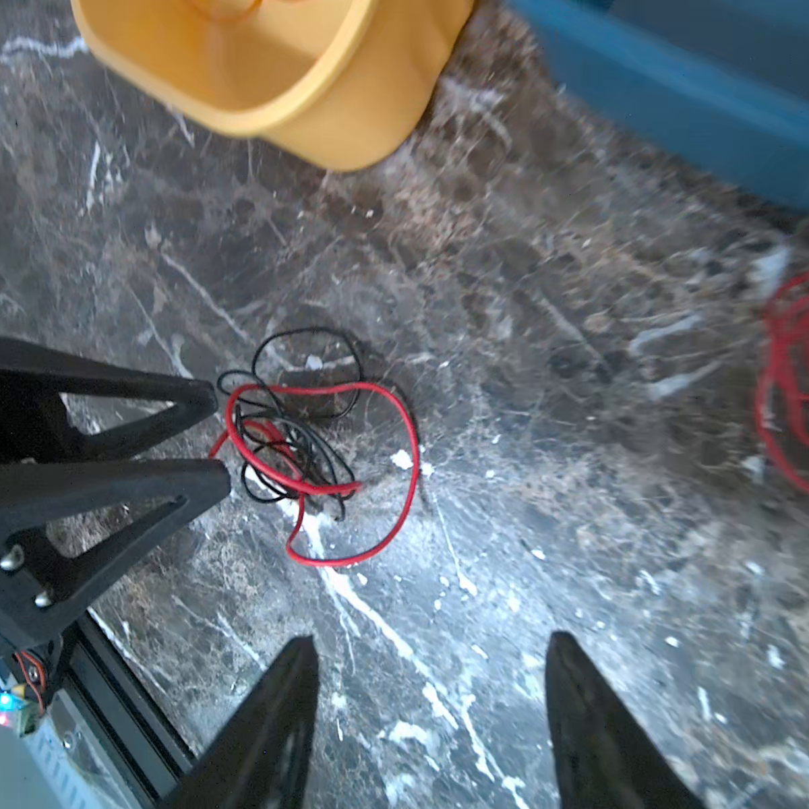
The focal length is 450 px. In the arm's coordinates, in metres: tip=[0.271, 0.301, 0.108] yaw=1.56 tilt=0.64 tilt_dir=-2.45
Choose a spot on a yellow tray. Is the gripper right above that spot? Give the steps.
Yellow tray: at (316, 77)
Going straight down, the gripper lands at: (528, 538)
Offset right in the image ≈ -0.047 m
Offset up in the image ≈ 0.141 m
Image right, in the arm's axes = (cos(yaw), sin(yaw)) = (cos(1.56), sin(1.56)) = (0.011, 1.000)
Image up, in the arm's axes = (-sin(yaw), cos(yaw)) = (-1.000, 0.011)
Move = offset right × image right + offset up × image up = -0.047 × (0.011, 1.000) + 0.141 × (-1.000, 0.011) = (-0.142, -0.045) m
Target = tip + move = (0.271, 0.301) + (-0.142, -0.045) = (0.129, 0.256) m
Distance to move = √((-0.142)² + (-0.045)²) = 0.149 m
Lined up (within 0.02 m)? 0.149 ≥ 0.02, so no
